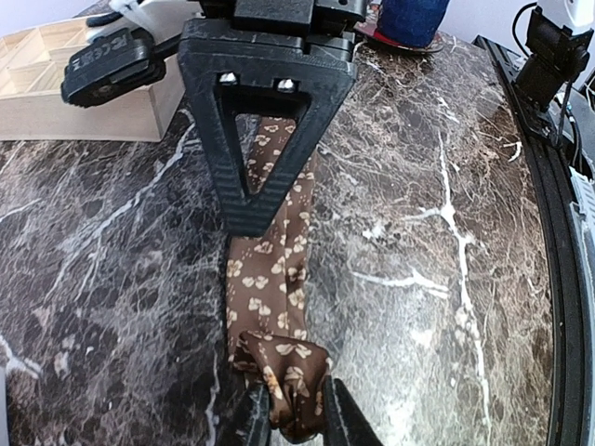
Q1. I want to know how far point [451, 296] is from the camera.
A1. 195mm.

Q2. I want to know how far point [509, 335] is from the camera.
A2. 182mm.

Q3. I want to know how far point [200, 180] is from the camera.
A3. 223mm.

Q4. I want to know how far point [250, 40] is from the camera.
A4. 99mm.

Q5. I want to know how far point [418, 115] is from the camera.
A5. 293mm.

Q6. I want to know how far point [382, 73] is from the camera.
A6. 327mm.

